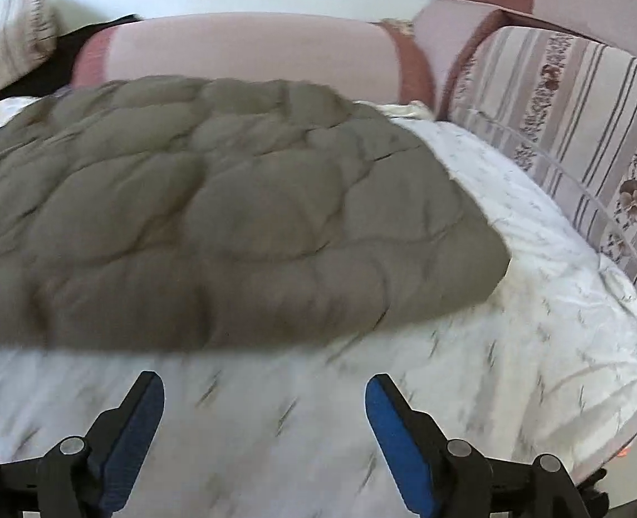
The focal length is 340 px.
Question: I need to know: is pixel (288, 438) nearer the camera than pixel (397, 227) is? (yes/no)
Answer: Yes.

Question: Pixel (132, 199) is it farther from camera than pixel (46, 133)? (yes/no)
Answer: No.

Question: Compute the depth of pixel (156, 180) in camera coordinates.
Answer: Roughly 194 mm.

Question: Now find how far pixel (156, 180) is from pixel (243, 378).
Answer: Roughly 136 mm.

